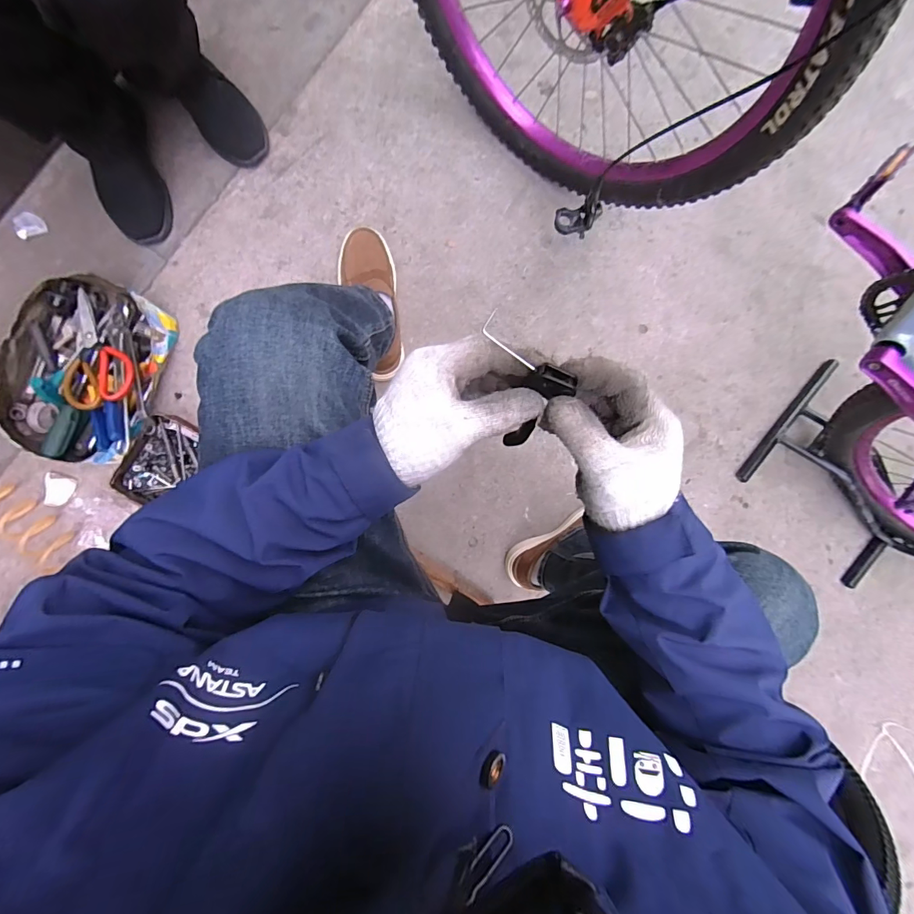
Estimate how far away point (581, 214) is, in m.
0.646
